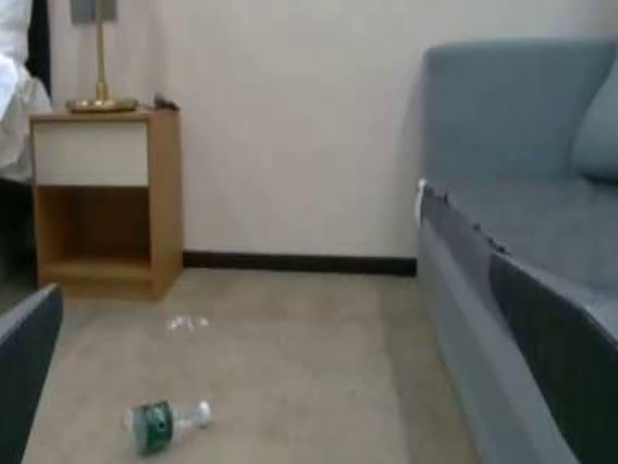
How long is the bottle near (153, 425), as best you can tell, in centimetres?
16.6 centimetres
